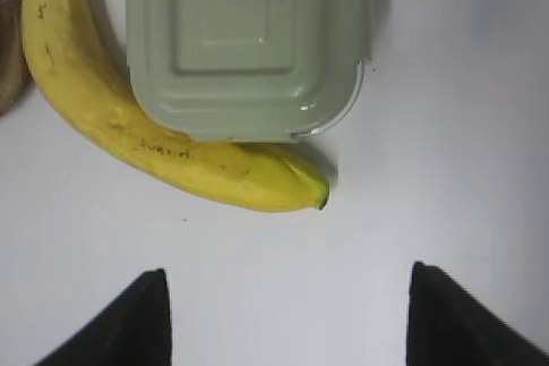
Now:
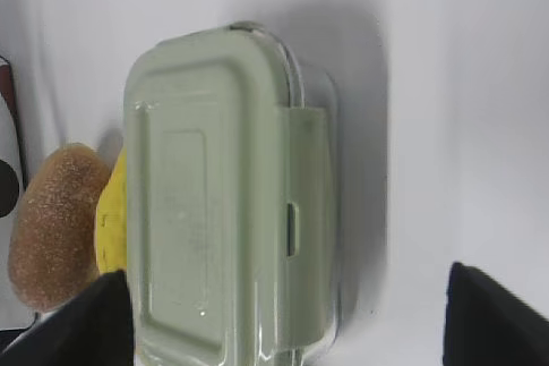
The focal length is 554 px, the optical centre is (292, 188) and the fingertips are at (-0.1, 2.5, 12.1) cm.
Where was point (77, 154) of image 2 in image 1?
out of view
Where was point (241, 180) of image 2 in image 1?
out of view
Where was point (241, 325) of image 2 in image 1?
[318, 43]
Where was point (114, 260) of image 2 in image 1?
[63, 53]
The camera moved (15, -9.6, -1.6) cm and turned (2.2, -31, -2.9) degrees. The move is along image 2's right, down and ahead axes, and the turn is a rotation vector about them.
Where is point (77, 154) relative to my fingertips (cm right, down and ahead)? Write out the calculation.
In image 1: out of view, so can't triangulate
Estimated depth: about 34.6 cm
Right of the camera = (x - centre x) * depth / focal length = (77 - 292) * 34.6 / 554 = -13.4 cm
Down from the camera = (y - centre y) * depth / focal length = (154 - 188) * 34.6 / 554 = -2.1 cm
From the fingertips = (right, down, depth) - fingertips = (-13.4, -2.1, 34.6) - (-0.1, 2.5, 12.1) = (-13.3, -4.6, 22.5) cm
If I closed now, would that point be between the fingertips? no
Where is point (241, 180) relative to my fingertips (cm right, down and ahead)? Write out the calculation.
In image 1: out of view, so can't triangulate
Estimated depth: about 19.7 cm
Right of the camera = (x - centre x) * depth / focal length = (241 - 292) * 19.7 / 554 = -1.8 cm
Down from the camera = (y - centre y) * depth / focal length = (180 - 188) * 19.7 / 554 = -0.3 cm
From the fingertips = (right, down, depth) - fingertips = (-1.8, -0.3, 19.7) - (-0.1, 2.5, 12.1) = (-1.7, -2.8, 7.6) cm
If I closed now, would that point be between the fingertips? no
